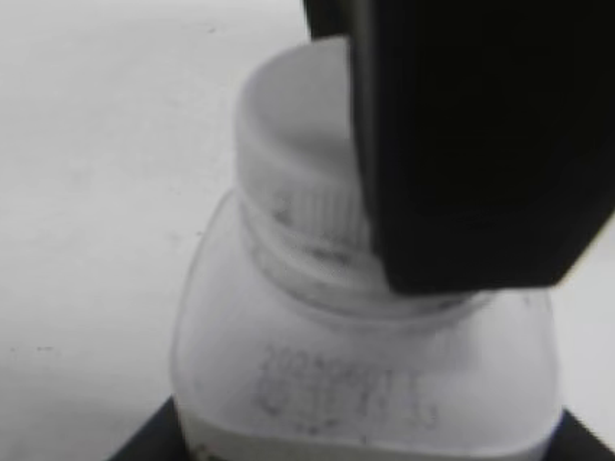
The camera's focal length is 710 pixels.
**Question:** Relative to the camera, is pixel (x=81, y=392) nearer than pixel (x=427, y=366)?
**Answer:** No.

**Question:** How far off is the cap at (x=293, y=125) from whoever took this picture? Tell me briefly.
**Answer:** Depth: 8.5 centimeters.

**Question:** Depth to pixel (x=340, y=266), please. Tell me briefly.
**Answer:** 8.3 centimeters, roughly.

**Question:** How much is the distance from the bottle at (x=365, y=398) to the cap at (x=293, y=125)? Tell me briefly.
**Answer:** Looks like 3.4 centimeters.

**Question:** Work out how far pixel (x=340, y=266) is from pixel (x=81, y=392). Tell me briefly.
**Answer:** They're about 13.5 centimeters apart.

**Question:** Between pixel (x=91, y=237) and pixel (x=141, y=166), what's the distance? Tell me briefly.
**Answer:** 3.8 centimeters or so.

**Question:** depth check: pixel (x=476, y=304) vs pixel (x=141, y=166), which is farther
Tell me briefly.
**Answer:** Pixel (x=141, y=166) is the more distant one.

